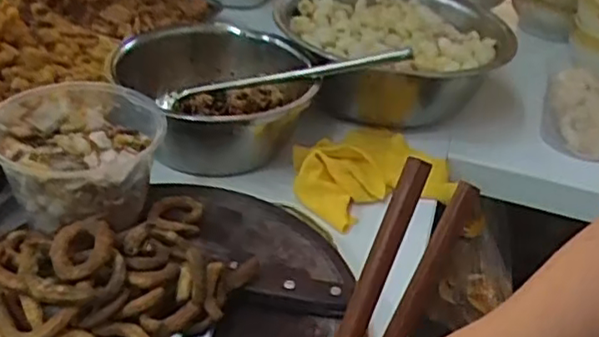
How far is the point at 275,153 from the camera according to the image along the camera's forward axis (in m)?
0.819

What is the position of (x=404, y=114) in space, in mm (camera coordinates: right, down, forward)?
(152, -78, 930)

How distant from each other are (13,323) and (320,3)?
698 millimetres

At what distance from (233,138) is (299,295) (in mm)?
246

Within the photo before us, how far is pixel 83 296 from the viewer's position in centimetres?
48.7

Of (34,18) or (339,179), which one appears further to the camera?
(34,18)

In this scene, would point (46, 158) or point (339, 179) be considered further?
point (339, 179)

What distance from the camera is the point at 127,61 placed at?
0.862m

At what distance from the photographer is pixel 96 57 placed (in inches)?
37.05

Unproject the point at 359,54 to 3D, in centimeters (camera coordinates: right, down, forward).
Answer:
(8.2, -15.4, 86.7)

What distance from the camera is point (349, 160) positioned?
802 mm

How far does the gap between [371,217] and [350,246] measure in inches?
3.02

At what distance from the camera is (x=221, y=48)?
947mm

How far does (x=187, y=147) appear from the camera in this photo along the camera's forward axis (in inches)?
30.47

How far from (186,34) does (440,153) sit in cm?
43.8

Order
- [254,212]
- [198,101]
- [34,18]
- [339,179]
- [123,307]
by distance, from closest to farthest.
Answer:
[123,307] < [254,212] < [339,179] < [198,101] < [34,18]

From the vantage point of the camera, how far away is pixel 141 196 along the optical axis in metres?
0.639

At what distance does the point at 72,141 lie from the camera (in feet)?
2.089

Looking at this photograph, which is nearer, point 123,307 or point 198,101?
point 123,307

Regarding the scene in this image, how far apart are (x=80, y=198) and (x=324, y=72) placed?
38.6cm

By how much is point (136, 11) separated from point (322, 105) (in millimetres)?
354

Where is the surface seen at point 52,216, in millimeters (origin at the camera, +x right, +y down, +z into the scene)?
(-230, 45, 597)

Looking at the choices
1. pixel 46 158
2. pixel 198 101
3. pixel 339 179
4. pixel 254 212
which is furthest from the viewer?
pixel 198 101
